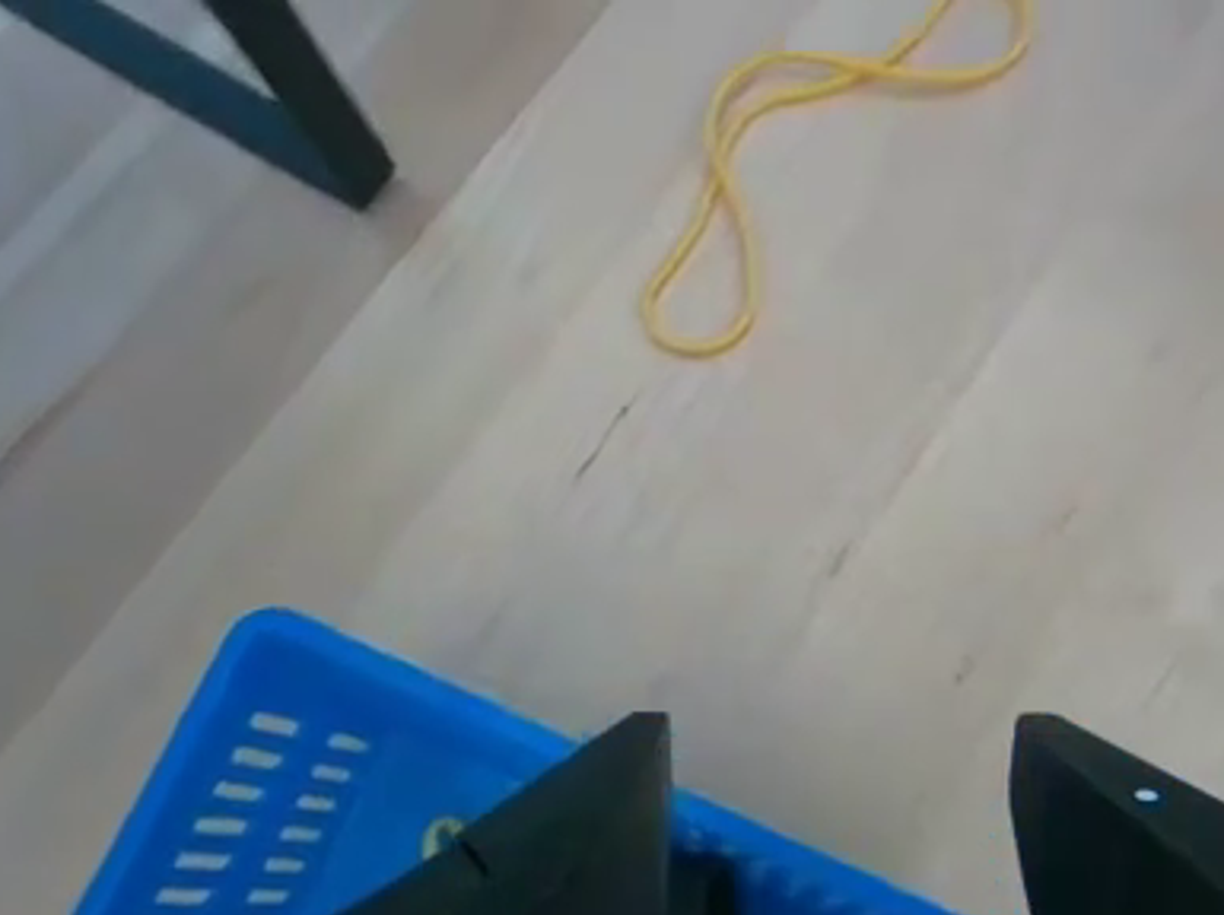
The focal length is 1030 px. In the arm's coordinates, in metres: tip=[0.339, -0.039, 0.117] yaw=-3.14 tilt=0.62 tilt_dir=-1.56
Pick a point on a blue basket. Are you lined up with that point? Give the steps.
Blue basket: at (322, 833)
Spot straight below the gripper: (794, 820)
Error right in the picture ≈ -0.104 m
Error up in the picture ≈ -0.004 m
Picture right, in the arm's axes = (cos(yaw), sin(yaw)) = (cos(-3.14), sin(-3.14)) = (-1.000, -0.002)
Picture up, in the arm's axes = (-sin(yaw), cos(yaw)) = (0.002, -1.000)
Move = error right · picture right + error up · picture up = -0.104 · (-1.000, -0.002) + (-0.004) · (0.002, -1.000) = (0.104, 0.004) m
Goal = tip + move = (0.339, -0.039) + (0.104, 0.004) = (0.443, -0.035) m
Distance to move = √(0.104² + 0.004²) = 0.104 m
Lined up (within 0.02 m)? 0.104 ≥ 0.02, so no
